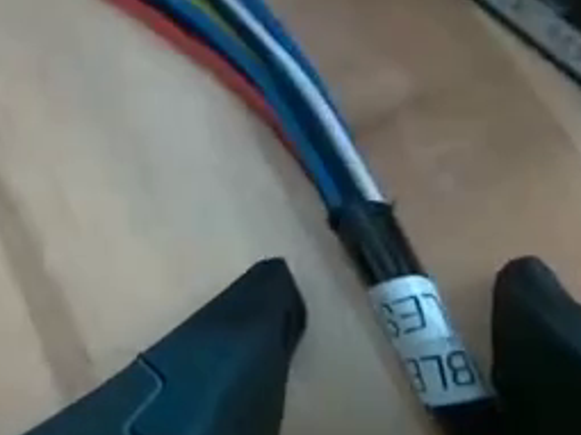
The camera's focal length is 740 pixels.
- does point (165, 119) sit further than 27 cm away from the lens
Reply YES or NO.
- NO
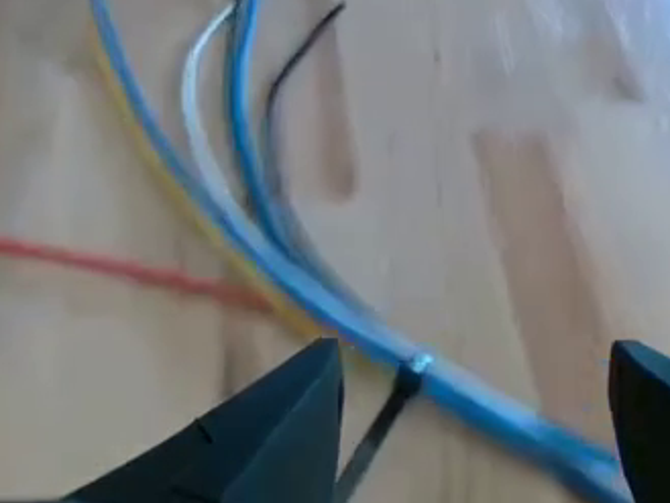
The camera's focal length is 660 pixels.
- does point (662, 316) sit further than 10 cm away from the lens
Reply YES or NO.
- YES
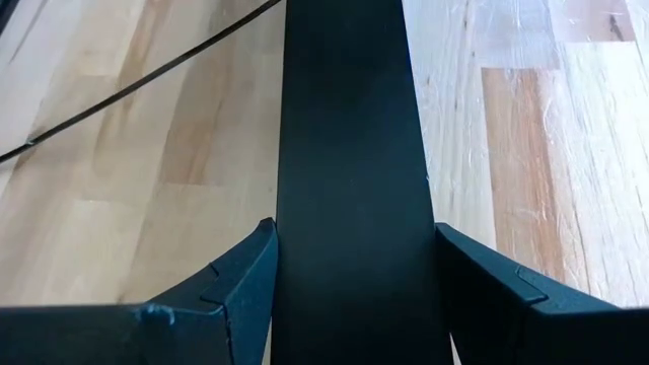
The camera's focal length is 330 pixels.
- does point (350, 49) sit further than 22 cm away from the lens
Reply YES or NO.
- NO
